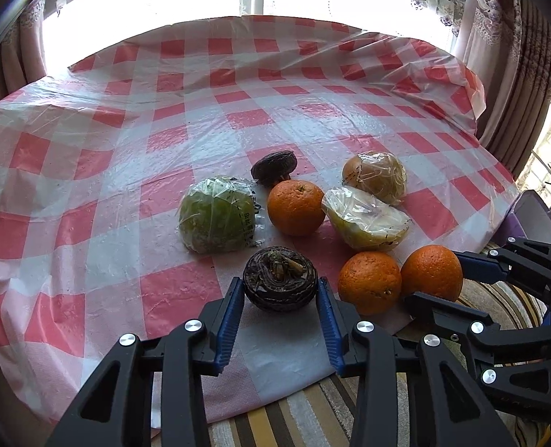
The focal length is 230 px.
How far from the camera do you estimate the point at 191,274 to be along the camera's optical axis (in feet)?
0.468

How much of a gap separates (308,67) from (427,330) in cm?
58.3

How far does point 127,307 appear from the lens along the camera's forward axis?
0.123 metres

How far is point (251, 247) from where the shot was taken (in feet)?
0.518

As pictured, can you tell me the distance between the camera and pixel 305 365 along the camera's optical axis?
0.107 m

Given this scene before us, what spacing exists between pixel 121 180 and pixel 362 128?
0.317 metres

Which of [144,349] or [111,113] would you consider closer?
[144,349]

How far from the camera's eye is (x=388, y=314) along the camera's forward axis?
0.124 metres

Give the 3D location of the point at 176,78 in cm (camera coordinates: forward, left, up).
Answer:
(36.7, 20.9, 30.4)

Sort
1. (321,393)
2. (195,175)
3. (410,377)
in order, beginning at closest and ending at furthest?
(410,377) < (321,393) < (195,175)

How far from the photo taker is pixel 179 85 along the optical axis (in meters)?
0.368

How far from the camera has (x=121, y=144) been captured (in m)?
0.259

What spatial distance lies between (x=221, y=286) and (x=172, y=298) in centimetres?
3.5

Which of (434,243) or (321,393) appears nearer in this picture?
(321,393)

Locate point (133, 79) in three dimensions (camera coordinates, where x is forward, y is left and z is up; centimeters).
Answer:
(32.9, 29.9, 30.4)

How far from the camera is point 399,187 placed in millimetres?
173

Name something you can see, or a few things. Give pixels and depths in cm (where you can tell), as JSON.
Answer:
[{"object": "dark water chestnut", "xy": [280, 282]}, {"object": "wrapped green fruit", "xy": [218, 214], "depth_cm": 13.7}, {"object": "table", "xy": [134, 132], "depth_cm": 27.8}, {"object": "wrapped brownish fruit", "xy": [375, 176], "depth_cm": 17.3}, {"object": "wrapped half pear", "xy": [366, 220], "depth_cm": 12.9}]

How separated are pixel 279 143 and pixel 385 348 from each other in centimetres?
22.7
